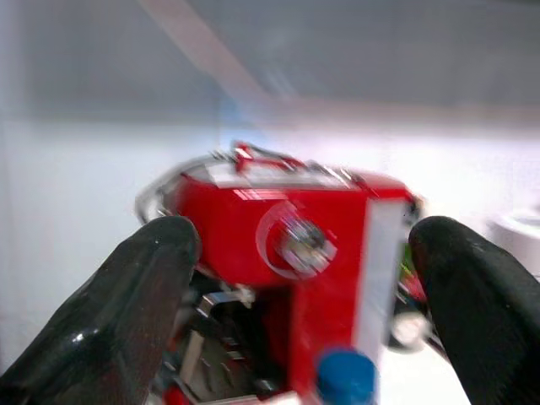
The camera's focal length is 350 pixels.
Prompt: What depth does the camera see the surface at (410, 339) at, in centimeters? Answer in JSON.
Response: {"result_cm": 51.2}

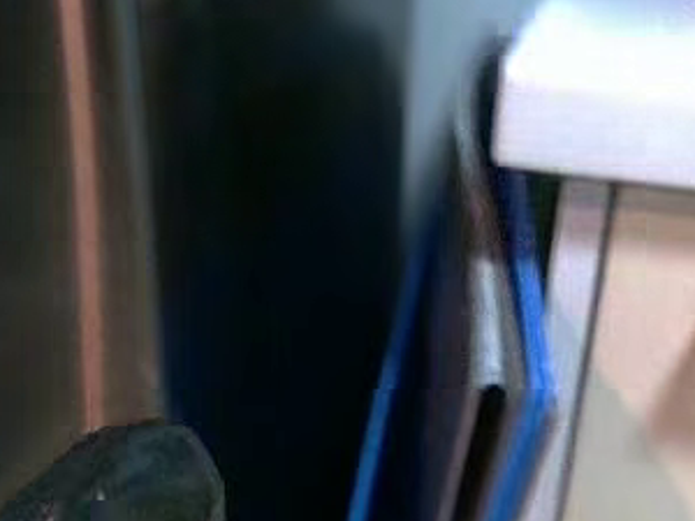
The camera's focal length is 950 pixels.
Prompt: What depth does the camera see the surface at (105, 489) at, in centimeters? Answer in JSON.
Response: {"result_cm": 7.9}

